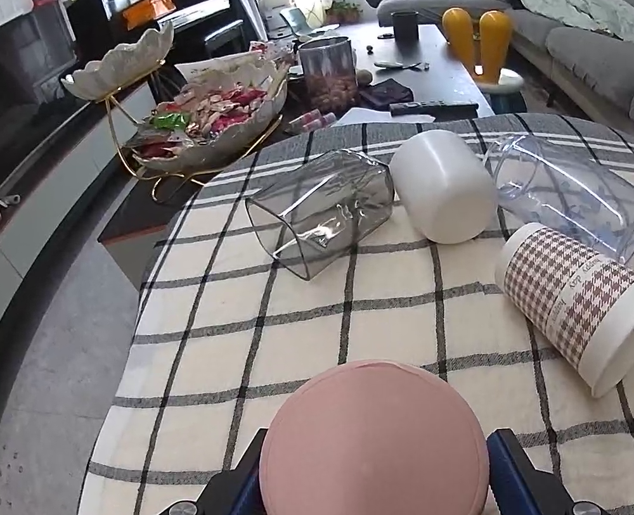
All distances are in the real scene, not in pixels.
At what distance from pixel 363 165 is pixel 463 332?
14.0 cm

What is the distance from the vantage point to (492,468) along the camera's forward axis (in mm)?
86

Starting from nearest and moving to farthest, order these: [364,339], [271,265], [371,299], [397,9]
[364,339] → [371,299] → [271,265] → [397,9]

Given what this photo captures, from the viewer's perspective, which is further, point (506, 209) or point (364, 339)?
point (506, 209)

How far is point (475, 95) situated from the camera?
69.2 centimetres

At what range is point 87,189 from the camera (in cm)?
156.0

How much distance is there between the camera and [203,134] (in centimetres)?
58.6

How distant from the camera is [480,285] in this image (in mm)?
244

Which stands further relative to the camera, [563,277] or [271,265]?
[271,265]

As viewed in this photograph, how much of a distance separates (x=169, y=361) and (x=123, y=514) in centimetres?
11.3

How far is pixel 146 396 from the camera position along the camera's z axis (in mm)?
245

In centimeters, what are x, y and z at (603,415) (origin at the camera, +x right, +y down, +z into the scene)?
(15.6, 8.1, 15.8)

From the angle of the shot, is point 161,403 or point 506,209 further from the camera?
point 506,209

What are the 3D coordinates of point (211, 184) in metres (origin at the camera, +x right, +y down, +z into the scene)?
(-0.121, -0.086, 0.431)

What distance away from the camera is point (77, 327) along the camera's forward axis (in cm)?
115.7

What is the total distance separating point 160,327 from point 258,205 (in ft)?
0.41

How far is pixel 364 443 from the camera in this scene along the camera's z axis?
85 millimetres

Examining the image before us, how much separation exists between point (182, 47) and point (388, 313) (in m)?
2.62

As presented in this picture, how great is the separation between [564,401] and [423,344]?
91 mm

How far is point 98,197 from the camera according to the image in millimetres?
1829

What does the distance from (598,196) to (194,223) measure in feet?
1.16

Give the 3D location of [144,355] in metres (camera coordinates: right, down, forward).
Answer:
(-0.135, 0.068, 0.273)

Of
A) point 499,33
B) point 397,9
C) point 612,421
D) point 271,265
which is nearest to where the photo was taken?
point 612,421
